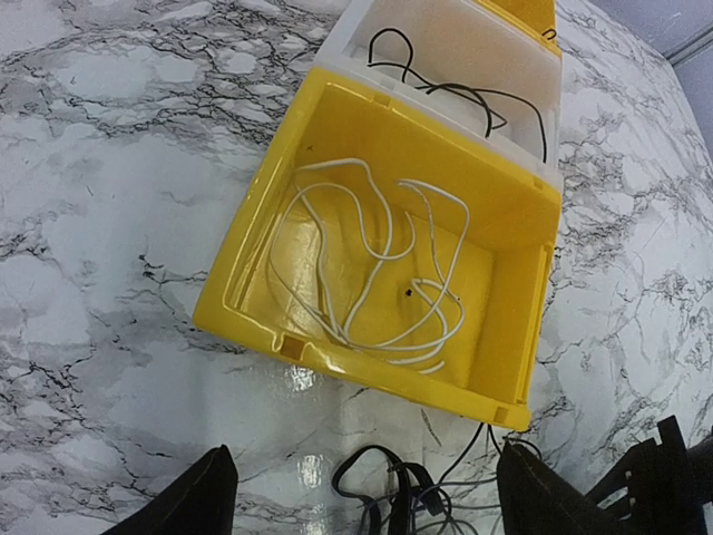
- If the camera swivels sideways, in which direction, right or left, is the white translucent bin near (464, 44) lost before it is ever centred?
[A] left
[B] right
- [A]
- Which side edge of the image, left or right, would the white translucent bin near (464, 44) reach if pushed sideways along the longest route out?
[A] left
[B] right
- [A]
